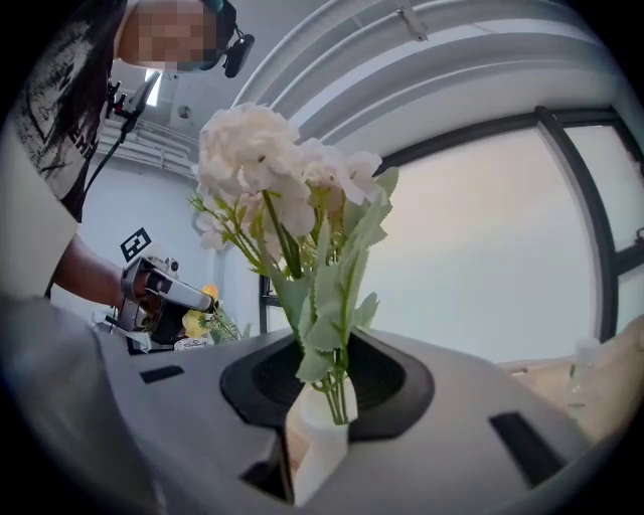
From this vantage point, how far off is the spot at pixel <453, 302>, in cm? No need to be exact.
approx. 54 centimetres
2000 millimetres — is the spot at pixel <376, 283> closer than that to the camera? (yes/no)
yes
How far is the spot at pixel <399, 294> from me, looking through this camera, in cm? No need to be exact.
approx. 71 centimetres
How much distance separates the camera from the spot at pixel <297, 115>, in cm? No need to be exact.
approx. 66 centimetres
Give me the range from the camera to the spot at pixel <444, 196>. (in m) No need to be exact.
approx. 0.60 metres
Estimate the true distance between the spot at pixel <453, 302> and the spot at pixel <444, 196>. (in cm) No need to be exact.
approx. 50 centimetres
